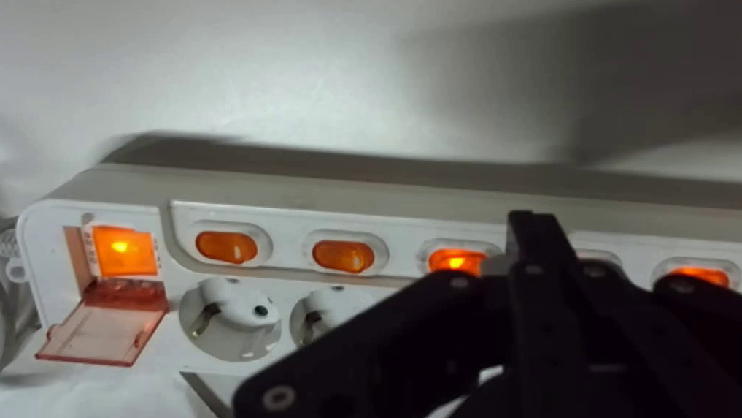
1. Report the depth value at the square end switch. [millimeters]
The camera is separated from the square end switch by 197 mm.
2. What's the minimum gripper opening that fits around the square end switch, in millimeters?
The real-world width of the square end switch is close to 23 mm.
